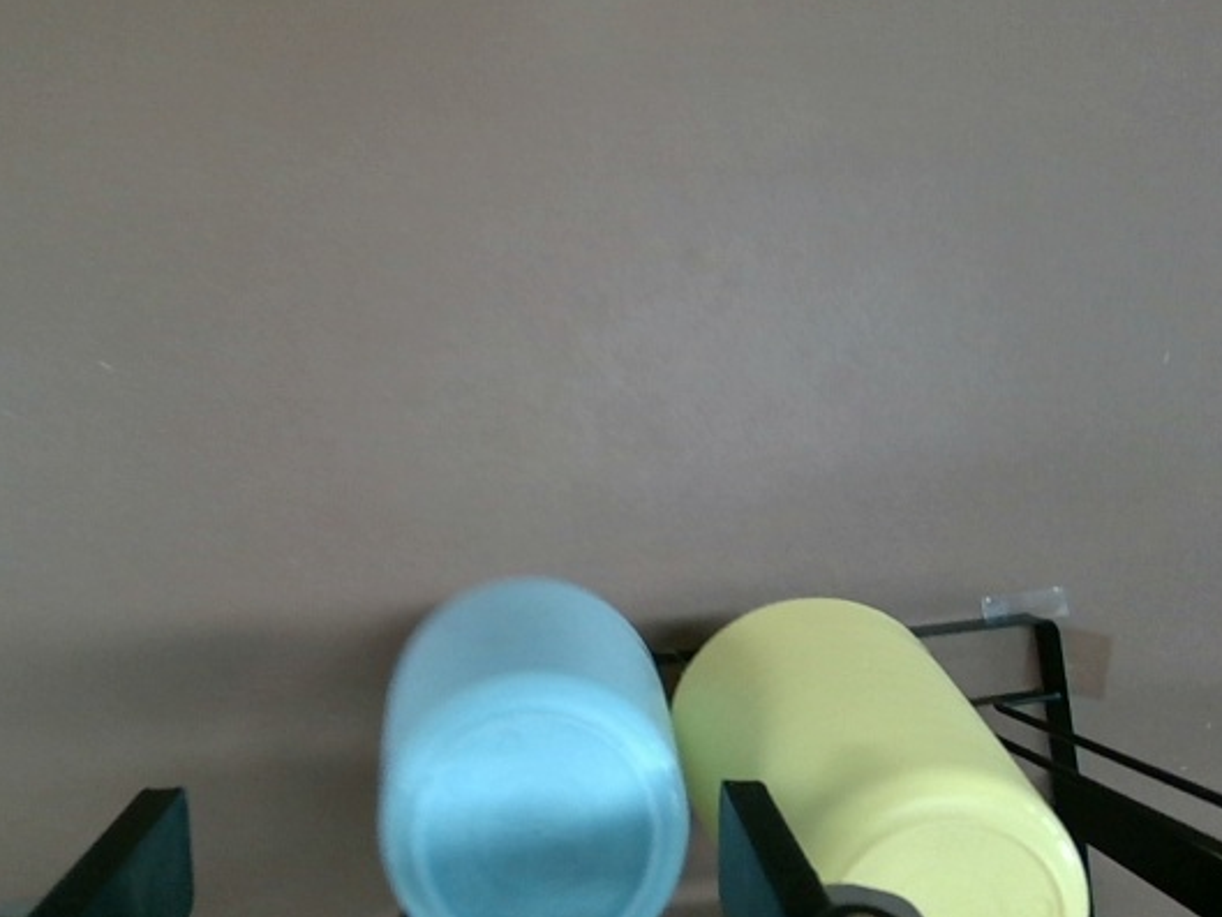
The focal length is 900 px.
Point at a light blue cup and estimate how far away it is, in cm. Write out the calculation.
Location: (532, 781)
Edge pixels: (382, 779), (680, 779)
Apparent span = 680 - 382 = 298 px
Actual span ~ 5.9 cm
Depth = focal length * actual span / apparent span = 900 * 5.9 / 298 = 17.8 cm
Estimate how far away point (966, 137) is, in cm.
32.3
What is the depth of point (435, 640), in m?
0.230
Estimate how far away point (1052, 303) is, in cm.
32.1
